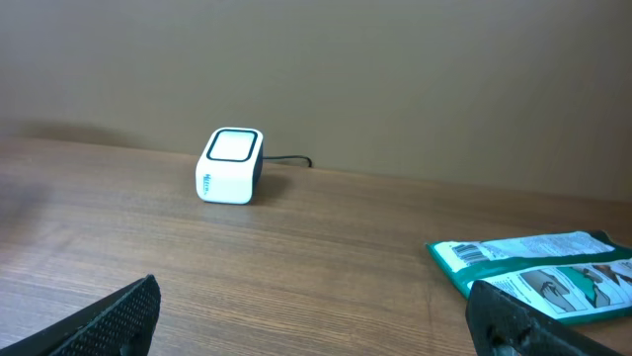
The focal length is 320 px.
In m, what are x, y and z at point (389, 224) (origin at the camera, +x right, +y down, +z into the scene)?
(0.113, 0.071, 0.474)

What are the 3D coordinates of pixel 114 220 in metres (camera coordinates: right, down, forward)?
(-0.285, 0.062, 0.456)

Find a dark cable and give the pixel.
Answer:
(294, 157)

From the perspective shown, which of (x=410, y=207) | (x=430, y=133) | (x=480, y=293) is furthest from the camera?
(x=430, y=133)

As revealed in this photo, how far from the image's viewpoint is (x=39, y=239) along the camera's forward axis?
0.408 meters

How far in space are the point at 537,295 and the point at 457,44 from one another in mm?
385

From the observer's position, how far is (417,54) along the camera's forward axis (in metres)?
0.531

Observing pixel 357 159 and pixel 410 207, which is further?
pixel 357 159

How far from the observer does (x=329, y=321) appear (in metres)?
0.313

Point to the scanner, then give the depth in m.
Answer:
[229, 164], 0.492 m

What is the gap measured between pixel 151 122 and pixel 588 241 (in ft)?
2.554

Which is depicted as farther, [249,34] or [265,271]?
[249,34]

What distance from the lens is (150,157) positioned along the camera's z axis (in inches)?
26.11

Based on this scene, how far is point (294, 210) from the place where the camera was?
0.501m

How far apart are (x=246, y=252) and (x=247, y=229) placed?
0.050m

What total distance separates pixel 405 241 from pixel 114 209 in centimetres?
43.1

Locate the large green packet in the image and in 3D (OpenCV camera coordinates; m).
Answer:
(533,261), at (0.262, 0.101, 0.377)

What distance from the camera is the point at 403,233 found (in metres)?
0.454

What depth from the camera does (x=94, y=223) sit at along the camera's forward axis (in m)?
0.444

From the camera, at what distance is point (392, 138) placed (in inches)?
23.69
